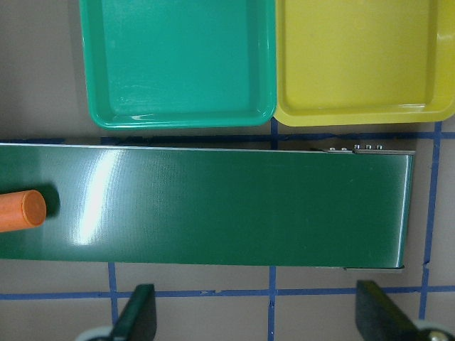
Do we move right or left to line up with the plain orange cylinder?
left
What's the distance to the plain orange cylinder from the camera position? Use centimetres.
38.6
